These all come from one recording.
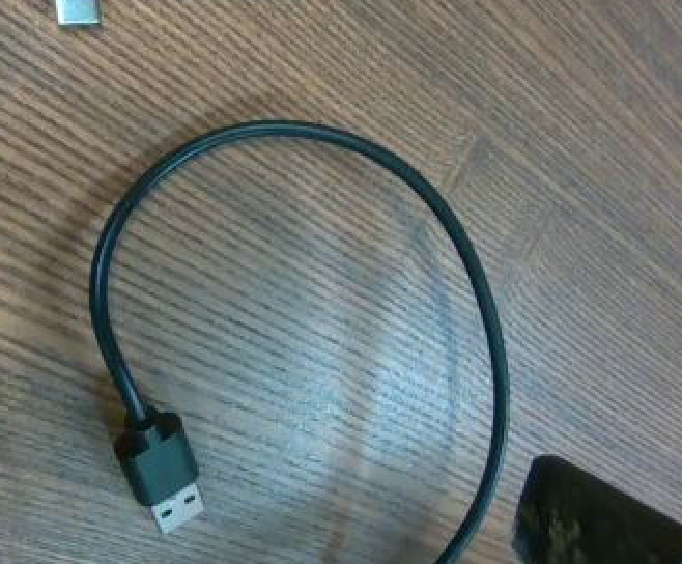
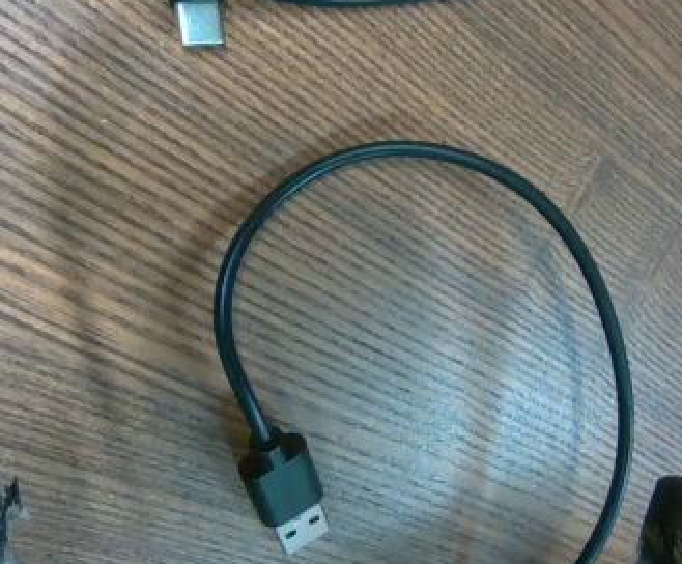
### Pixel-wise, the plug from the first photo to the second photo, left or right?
right

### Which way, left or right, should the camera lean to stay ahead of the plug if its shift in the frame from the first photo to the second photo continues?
right

